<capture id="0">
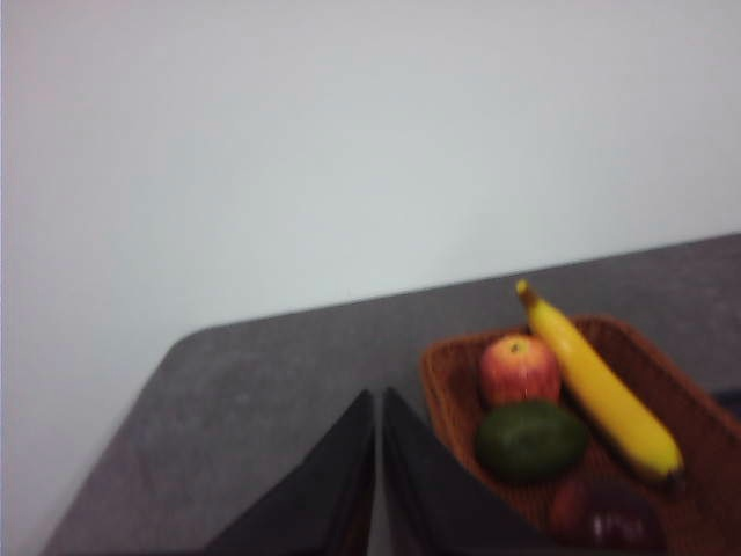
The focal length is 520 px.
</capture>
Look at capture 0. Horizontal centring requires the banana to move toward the left.
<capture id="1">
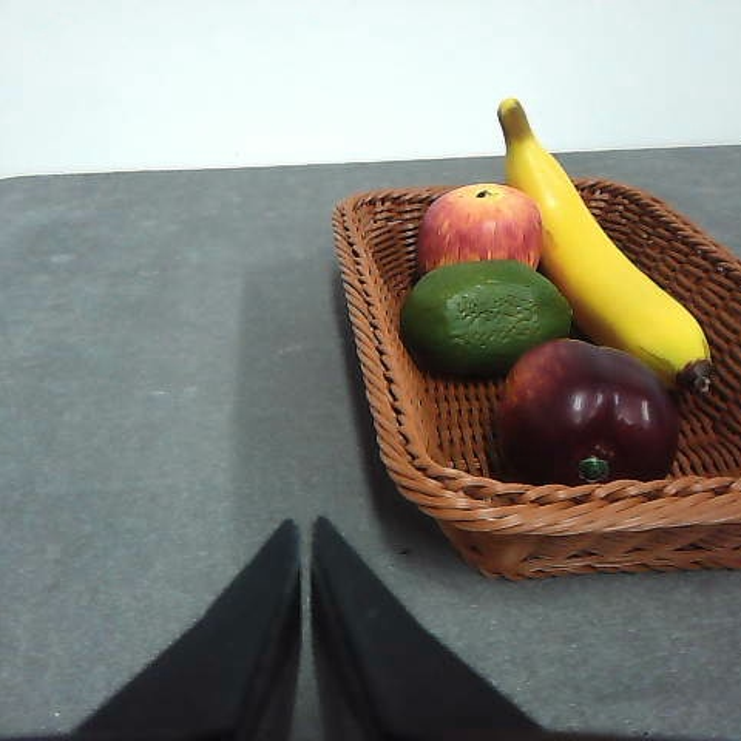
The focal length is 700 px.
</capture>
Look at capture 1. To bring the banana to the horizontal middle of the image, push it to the left.
